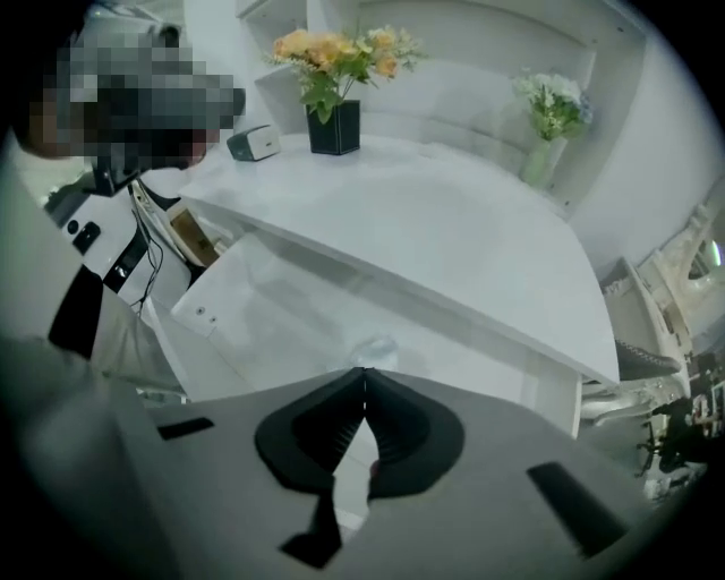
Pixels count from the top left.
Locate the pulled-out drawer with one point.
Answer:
(272, 300)
